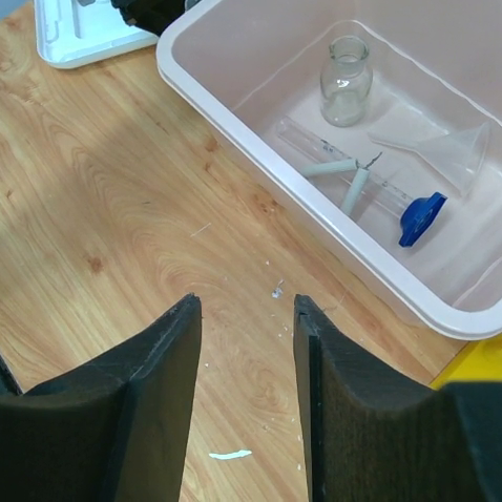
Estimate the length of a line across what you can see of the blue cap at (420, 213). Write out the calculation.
Actual size: about 4.9 cm
Endpoints: (399, 242), (436, 192)
Size in pixels = sqrt((436 - 399)^2 + (242 - 192)^2) = 62 px
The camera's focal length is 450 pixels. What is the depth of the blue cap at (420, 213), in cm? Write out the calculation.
Distance from the camera = focal length * actual size / size in pixels = 450 * 4.9 / 62 = 35.6 cm
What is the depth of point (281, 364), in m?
0.38
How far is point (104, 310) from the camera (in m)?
0.41
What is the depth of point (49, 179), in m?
0.46
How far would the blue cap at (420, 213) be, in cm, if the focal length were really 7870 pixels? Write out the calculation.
Distance from the camera = focal length * actual size / size in pixels = 7870 * 4.9 / 62 = 622.0 cm
